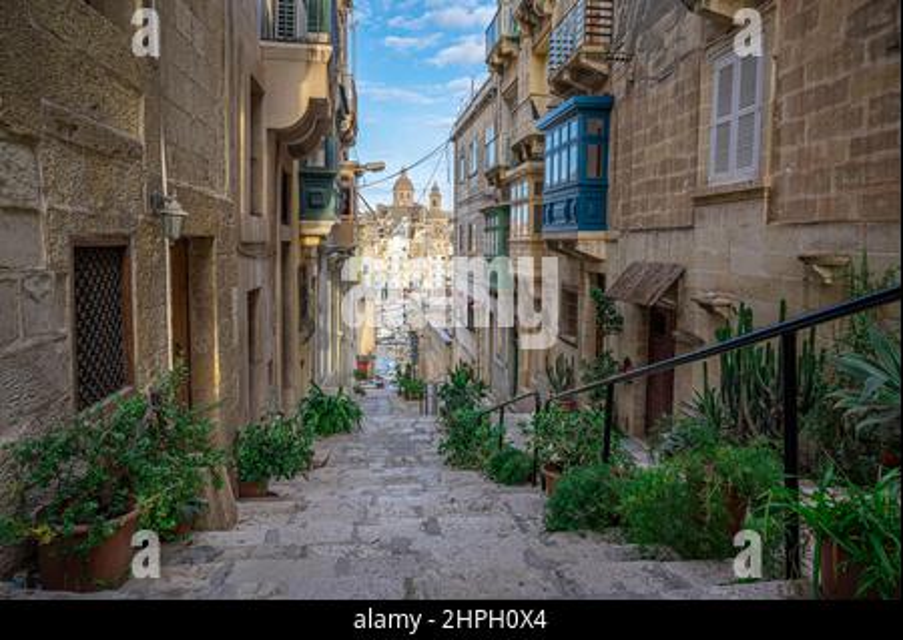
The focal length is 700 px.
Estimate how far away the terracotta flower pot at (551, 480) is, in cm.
622.3
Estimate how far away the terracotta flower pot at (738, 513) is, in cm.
320.7
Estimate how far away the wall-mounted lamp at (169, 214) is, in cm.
496.9
